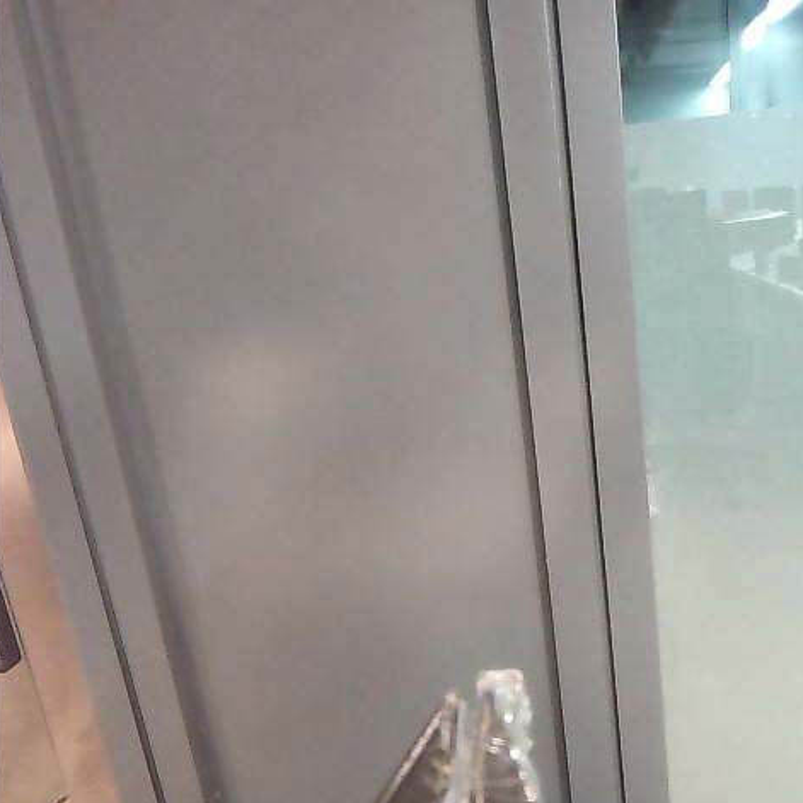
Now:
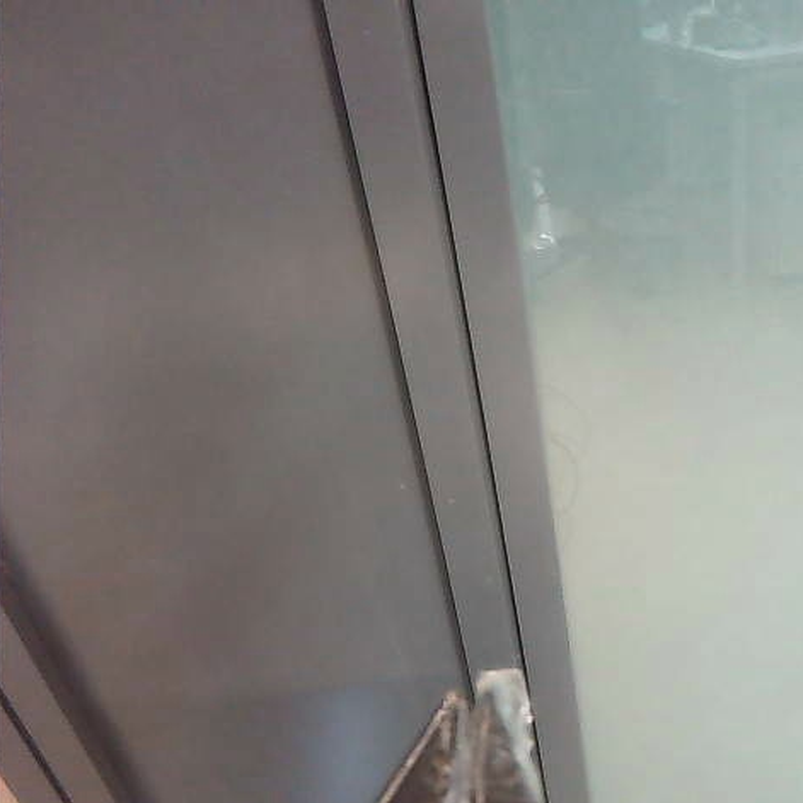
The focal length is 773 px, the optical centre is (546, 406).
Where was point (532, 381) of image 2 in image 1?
[664, 748]
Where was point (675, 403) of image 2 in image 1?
[779, 754]
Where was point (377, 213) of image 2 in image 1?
[559, 625]
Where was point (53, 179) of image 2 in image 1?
[338, 591]
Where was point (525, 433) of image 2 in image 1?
[656, 789]
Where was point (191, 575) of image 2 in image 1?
out of view
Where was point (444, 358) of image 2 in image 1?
[596, 728]
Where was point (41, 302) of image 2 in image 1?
[311, 669]
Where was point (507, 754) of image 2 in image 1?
on the gripper
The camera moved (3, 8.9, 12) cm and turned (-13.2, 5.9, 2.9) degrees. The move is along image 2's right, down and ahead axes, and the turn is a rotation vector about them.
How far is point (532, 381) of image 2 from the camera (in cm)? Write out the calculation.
Match in image 1: (664, 748)
Lens distortion: small
With the camera's turn undone = (664, 748) rotated by (13.2, -5.9, -2.9) degrees = (589, 545)
Parallax in y = 545 − 381 = 164 px
Pixels from centre = 545 − 406 = 139 px
Depth = (focal length × move down − pixels from centre × move ahead) / parallax = (773 × 8.9 − 139 × 12) / 164 = (6879.7 − 1668) / 164 = 5211.7 / 164 = 31.8 cm
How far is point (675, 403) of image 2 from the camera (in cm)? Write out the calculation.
Match in image 1: (779, 754)
Lens distortion: small
With the camera's turn undone = (779, 754) rotated by (13.2, -5.9, -2.9) degrees = (693, 542)
Parallax in y = 542 − 403 = 139 px
Pixels from centre = 542 − 406 = 136 px
Depth = (focal length × move down − pixels from centre × move ahead) / parallax = (773 × 8.9 − 136 × 12) / 139 = (6879.7 − 1632) / 139 = 5247.7 / 139 = 37.8 cm
